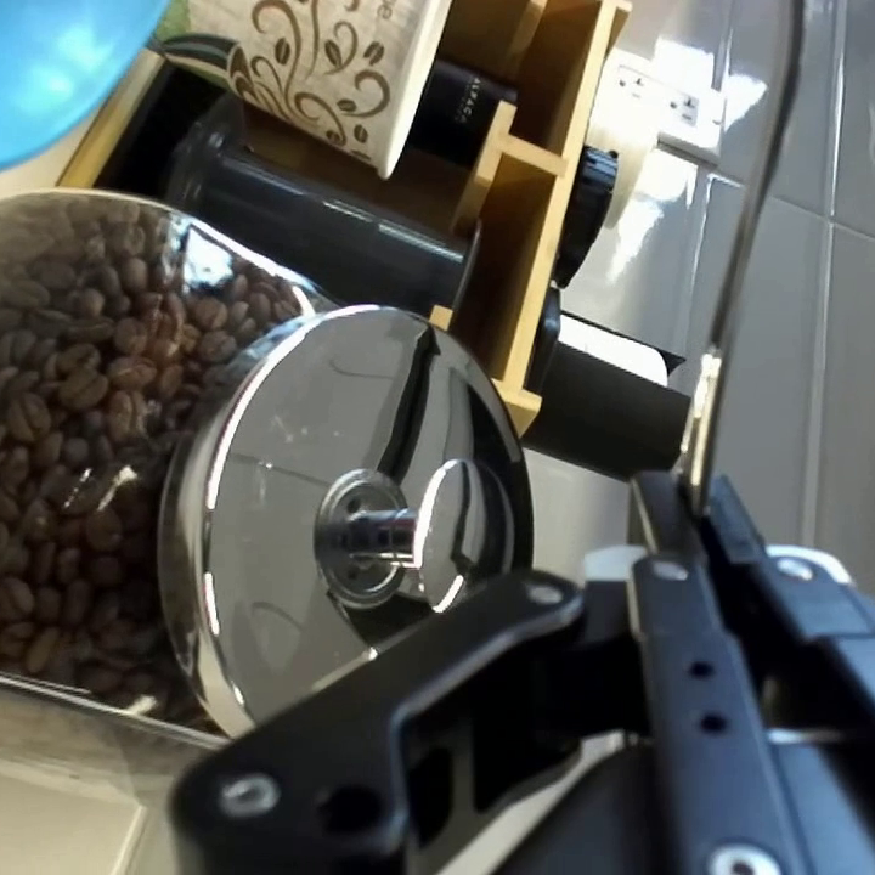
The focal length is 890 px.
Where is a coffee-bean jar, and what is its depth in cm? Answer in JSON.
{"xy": [99, 354], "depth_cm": 21.6}
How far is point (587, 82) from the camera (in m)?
0.440
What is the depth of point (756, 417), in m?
0.566
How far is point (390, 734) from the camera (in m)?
0.093
